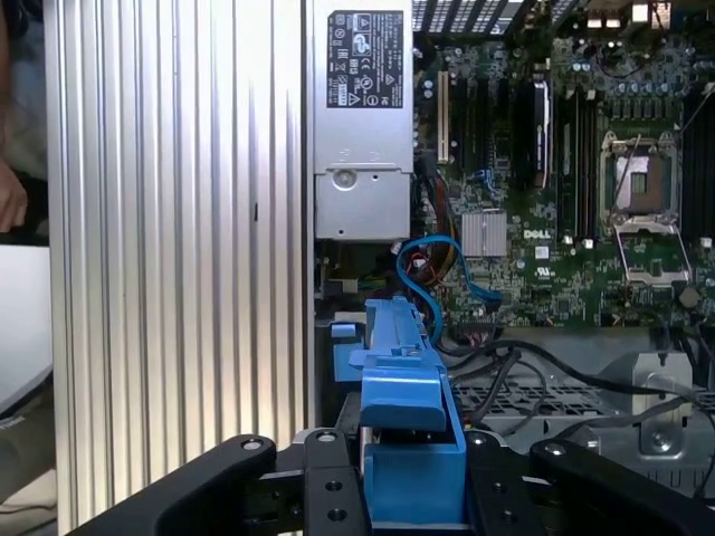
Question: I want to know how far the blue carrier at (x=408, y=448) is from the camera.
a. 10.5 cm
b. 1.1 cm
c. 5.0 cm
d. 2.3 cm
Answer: a

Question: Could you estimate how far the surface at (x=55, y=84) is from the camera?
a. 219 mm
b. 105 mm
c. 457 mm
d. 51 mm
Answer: c

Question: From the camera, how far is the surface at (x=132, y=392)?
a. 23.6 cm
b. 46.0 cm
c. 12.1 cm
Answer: b

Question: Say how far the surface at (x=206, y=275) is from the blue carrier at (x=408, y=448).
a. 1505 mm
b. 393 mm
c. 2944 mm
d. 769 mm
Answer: b

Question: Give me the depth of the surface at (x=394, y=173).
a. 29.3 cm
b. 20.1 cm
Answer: a

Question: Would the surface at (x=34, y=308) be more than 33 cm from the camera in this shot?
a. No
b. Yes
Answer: b

